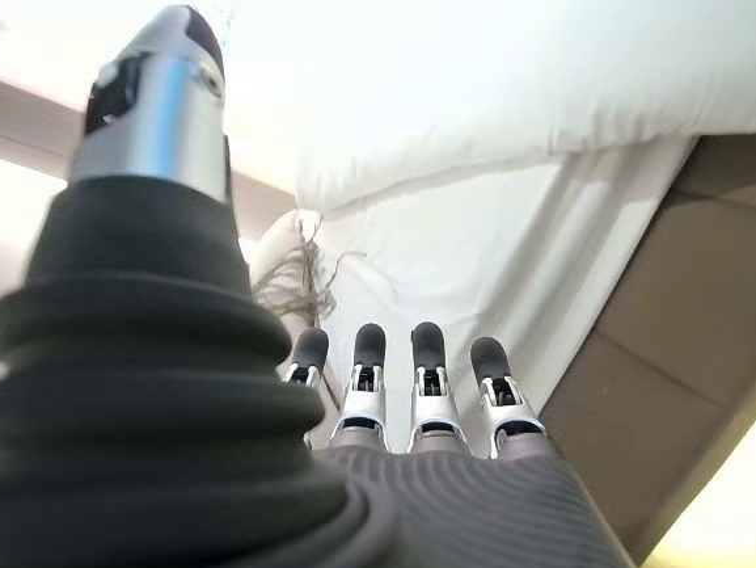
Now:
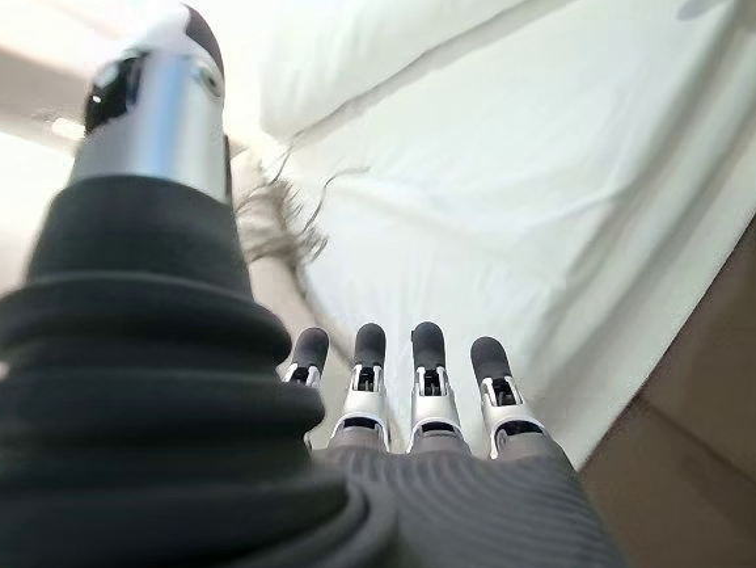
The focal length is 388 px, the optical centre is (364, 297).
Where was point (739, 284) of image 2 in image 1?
[589, 375]
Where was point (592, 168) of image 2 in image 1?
[477, 292]
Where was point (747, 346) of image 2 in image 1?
[591, 422]
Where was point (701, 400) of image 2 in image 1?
[563, 458]
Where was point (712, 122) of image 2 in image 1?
[553, 268]
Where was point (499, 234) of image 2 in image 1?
hidden
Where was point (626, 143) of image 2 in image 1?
[494, 280]
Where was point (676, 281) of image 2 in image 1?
[550, 368]
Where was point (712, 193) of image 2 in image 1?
[564, 311]
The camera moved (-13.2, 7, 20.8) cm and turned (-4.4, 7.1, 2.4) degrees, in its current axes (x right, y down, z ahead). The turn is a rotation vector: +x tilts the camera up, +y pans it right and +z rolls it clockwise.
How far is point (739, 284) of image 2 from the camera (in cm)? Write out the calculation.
Same point in image 1: (589, 375)
Lens distortion: small
With the camera's turn undone = (589, 375) rotated by (4.4, -7.1, -2.4) degrees = (529, 333)
Shift in x = 529 - 739 = -210 px
Pixels from centre = 529 - 364 = 165 px
Depth = (focal length * move right - pixels from centre * move ahead) / shift = (388 * (-13.2) - 165 * 20.8) / (-210) = (-5121.6 - 3432) / (-210) = -8553.6 / (-210) = 40.7 cm
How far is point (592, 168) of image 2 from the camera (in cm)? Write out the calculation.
Same point in image 1: (477, 292)
Lens distortion: small
With the camera's turn undone = (477, 292) rotated by (4.4, -7.1, -2.4) degrees = (426, 259)
Shift in x = 426 - 592 = -166 px
Pixels from centre = 426 - 364 = 62 px
Depth = (focal length * move right - pixels from centre * move ahead) / shift = (388 * (-13.2) - 62 * 20.8) / (-166) = (-5121.6 - 1289.6) / (-166) = -6411.2 / (-166) = 38.6 cm
